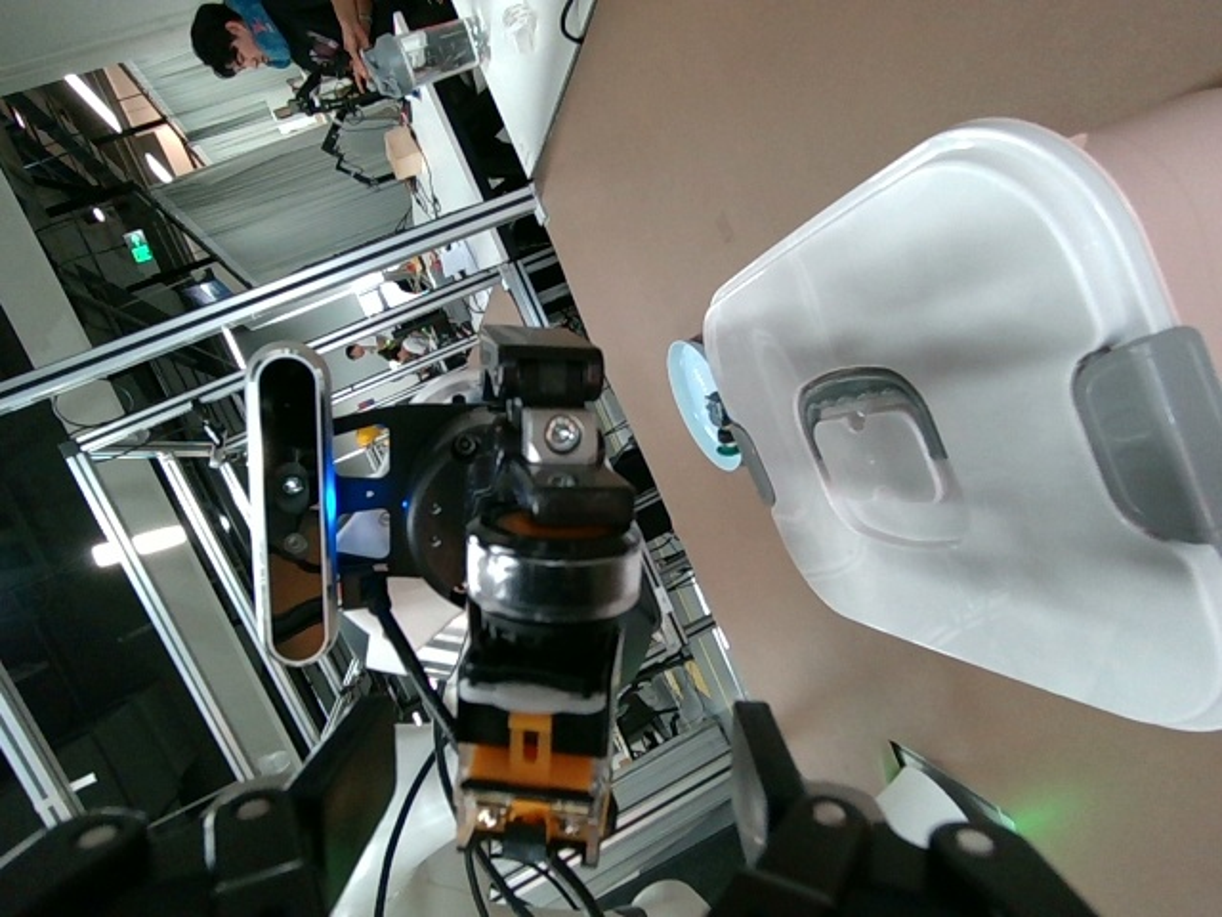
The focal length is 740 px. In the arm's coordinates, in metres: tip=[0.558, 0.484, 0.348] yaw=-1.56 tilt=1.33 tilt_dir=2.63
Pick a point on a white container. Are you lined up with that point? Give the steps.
White container: pixel (902, 352)
Going straight down, the gripper lands at: (1194, 385)
Offset right in the picture ≈ -0.081 m
Offset up in the picture ≈ -0.087 m, ignoring height (the point only appears above the landing spot because of the viewpoint)
Picture right, in the arm's axes = (cos(yaw), sin(yaw)) = (cos(-1.56), sin(-1.56)) = (0.011, -1.000)
Picture up, in the arm's axes = (-sin(yaw), cos(yaw)) = (1.000, 0.011)
Move = offset right × picture right + offset up × picture up = -0.081 × (0.011, -1.000) + (-0.087) × (1.000, 0.011) = (-0.088, 0.080) m
Target = tip + move = (0.558, 0.484) + (-0.088, 0.080) = (0.470, 0.564) m
Length of the move = √((-0.088)² + 0.080²) = 0.119 m
Lined up (within 0.02 m)? 0.119 ≥ 0.02, so no
